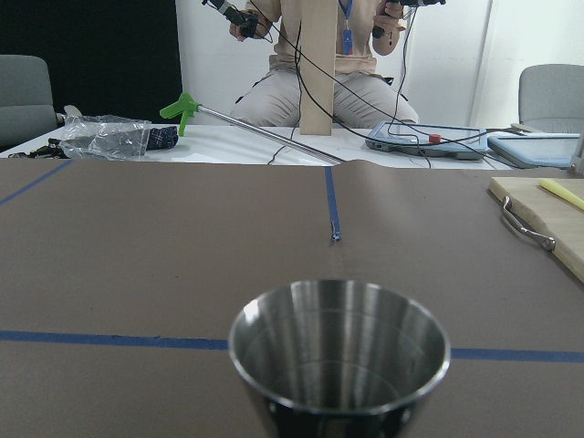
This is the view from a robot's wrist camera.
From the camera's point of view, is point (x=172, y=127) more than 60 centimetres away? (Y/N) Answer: Y
